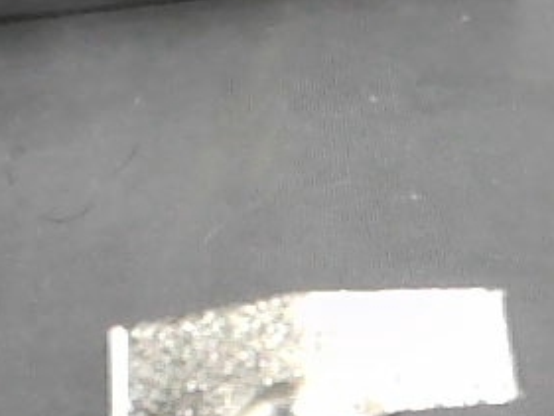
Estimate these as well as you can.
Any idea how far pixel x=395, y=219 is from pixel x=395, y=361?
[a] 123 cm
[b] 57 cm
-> [b] 57 cm
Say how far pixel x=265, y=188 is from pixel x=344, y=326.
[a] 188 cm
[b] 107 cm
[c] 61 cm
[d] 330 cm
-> [c] 61 cm
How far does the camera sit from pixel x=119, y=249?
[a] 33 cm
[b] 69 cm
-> [b] 69 cm
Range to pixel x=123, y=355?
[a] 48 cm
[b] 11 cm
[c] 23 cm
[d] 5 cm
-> [b] 11 cm
